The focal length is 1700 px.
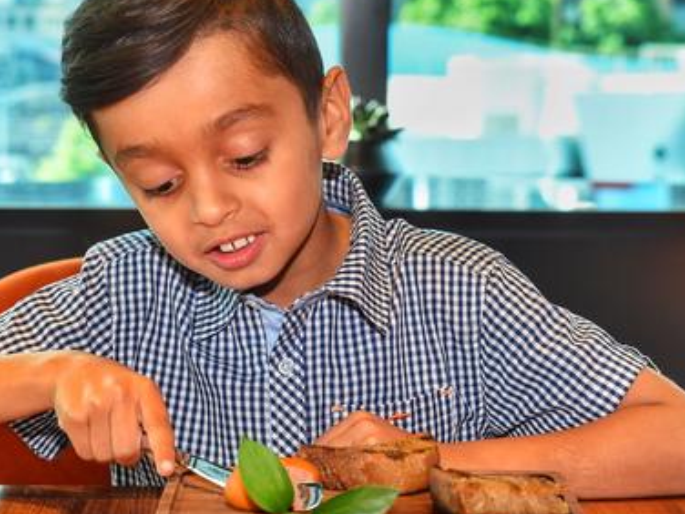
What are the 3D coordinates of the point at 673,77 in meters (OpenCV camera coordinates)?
(0.75, -0.41, 3.88)

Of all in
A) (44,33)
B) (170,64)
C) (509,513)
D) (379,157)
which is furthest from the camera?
(44,33)

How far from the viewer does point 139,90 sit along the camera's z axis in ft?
5.04

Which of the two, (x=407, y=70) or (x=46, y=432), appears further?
(x=407, y=70)

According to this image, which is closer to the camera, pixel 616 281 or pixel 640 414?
pixel 640 414

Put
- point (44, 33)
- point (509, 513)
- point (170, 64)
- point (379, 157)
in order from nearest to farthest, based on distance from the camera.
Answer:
point (509, 513) < point (170, 64) < point (379, 157) < point (44, 33)

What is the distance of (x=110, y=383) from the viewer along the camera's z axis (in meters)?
1.41

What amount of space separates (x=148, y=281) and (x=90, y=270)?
7cm

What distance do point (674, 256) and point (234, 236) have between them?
7.31 feet

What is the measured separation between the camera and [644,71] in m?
3.88

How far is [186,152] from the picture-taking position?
1.51 meters

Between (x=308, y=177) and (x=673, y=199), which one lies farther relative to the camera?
(x=673, y=199)

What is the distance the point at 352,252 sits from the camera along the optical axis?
181 centimetres

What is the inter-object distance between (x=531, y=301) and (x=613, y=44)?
7.23ft

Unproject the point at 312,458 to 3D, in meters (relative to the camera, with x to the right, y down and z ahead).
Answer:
(-0.02, 0.15, 1.28)

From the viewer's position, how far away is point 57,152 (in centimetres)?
391

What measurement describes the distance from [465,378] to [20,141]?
90.9 inches

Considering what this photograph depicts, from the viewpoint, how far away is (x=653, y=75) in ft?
12.7

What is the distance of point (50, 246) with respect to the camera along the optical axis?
11.8 ft

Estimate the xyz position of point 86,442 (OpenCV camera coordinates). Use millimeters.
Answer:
(-217, 157, 1430)

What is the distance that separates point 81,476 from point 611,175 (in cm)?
227

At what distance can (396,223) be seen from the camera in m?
1.93

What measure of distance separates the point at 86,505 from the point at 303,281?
0.53 meters
